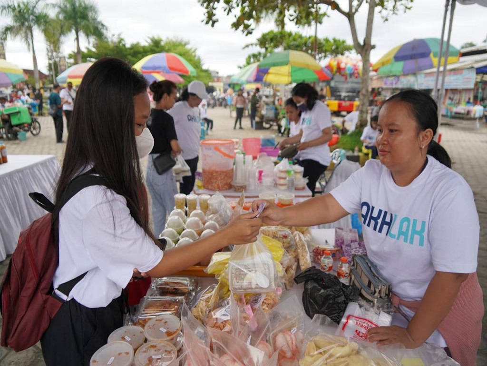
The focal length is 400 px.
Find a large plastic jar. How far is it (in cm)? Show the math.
Pixel: (218, 164)
Edge pixels: (217, 190), (218, 139)
Size in pixels = √((218 − 217)² + (190 − 139)²) = 51 px
Physical size ≈ 29.2 cm
Distance from the camera = focal length × physical size ÷ size in pixels = 400 × 29.2 ÷ 51 = 229.0 cm
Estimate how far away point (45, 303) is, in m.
1.22
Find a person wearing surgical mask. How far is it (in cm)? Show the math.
Pixel: (311, 134)
Edge pixels: (307, 84), (313, 196)
Size in pixels = √((313 − 307)² + (196 − 84)²) = 112 px
Physical size ≈ 79.0 cm
Distance from the camera = focal length × physical size ÷ size in pixels = 400 × 79.0 ÷ 112 = 282.1 cm
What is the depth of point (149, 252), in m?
1.17
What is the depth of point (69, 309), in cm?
122.3
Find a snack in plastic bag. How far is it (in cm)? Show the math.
Pixel: (251, 269)
Edge pixels: (249, 291), (259, 234)
Size in pixels = √((259 − 249)² + (291 − 234)²) = 58 px
Physical size ≈ 19.5 cm
Distance from the camera = focal length × physical size ÷ size in pixels = 400 × 19.5 ÷ 58 = 134.5 cm
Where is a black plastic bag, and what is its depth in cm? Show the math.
Pixel: (325, 293)
Edge pixels: (297, 276), (345, 308)
Size in pixels = √((345 − 297)² + (308 − 276)²) = 58 px
Physical size ≈ 19.7 cm
Distance from the camera = focal length × physical size ÷ size in pixels = 400 × 19.7 ÷ 58 = 135.9 cm
